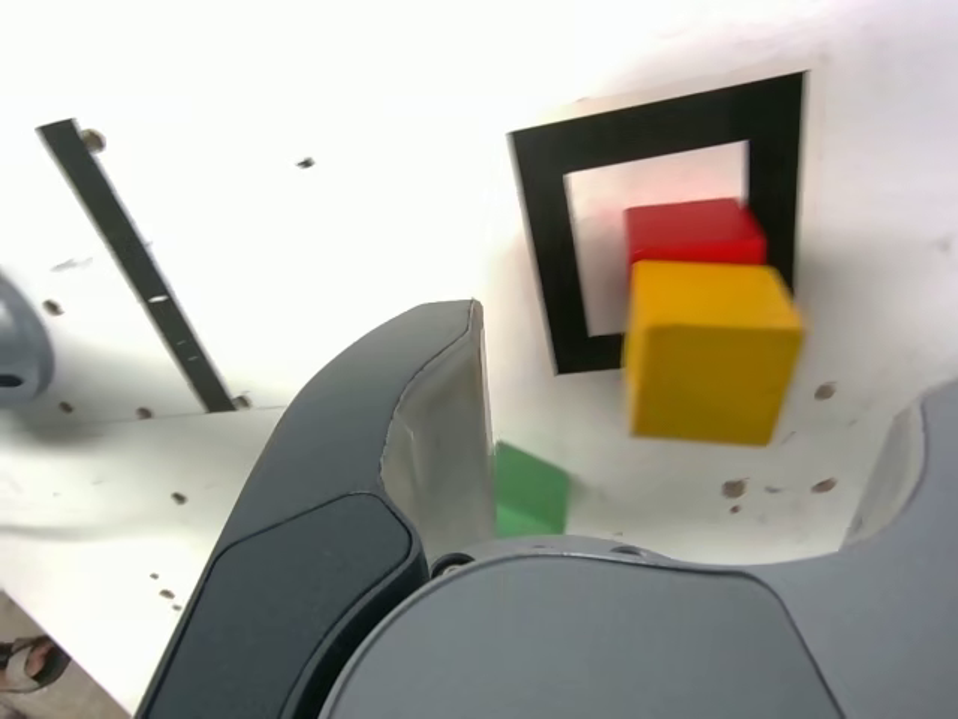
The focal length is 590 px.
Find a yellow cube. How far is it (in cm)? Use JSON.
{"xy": [713, 340], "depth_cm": 15.2}
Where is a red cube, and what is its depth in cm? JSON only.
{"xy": [707, 231], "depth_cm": 18.9}
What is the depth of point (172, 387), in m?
0.309
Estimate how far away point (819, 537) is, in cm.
29.3
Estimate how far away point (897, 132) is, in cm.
19.0
